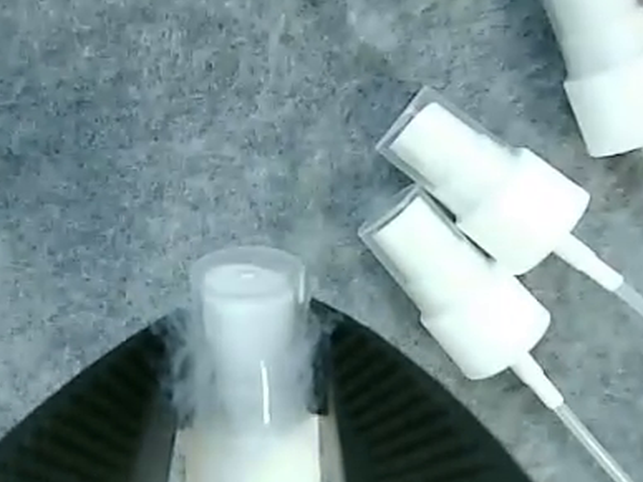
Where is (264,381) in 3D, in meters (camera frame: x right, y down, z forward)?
(-0.009, 0.022, 0.119)

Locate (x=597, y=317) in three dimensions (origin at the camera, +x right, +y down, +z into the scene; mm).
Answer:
(63, 17, 180)

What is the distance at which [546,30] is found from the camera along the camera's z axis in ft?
0.538

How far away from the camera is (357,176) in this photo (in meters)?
0.172

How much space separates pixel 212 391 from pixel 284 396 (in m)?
0.011

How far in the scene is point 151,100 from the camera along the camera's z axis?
0.549 ft

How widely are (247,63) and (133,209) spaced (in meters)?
0.043

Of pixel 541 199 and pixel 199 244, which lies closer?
pixel 541 199

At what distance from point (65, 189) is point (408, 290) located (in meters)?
0.083

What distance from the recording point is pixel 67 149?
170mm

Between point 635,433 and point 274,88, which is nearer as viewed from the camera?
point 274,88

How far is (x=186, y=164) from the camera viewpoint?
171mm

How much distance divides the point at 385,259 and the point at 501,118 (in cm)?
4.0

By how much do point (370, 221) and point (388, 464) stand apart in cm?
8.6

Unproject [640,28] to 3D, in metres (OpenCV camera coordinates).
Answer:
(0.060, -0.040, 0.148)

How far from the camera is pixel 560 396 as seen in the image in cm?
18.4

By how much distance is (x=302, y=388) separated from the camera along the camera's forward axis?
12.3 centimetres

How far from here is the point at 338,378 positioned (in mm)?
115

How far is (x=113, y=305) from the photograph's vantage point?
7.08 inches

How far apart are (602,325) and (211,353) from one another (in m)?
0.103
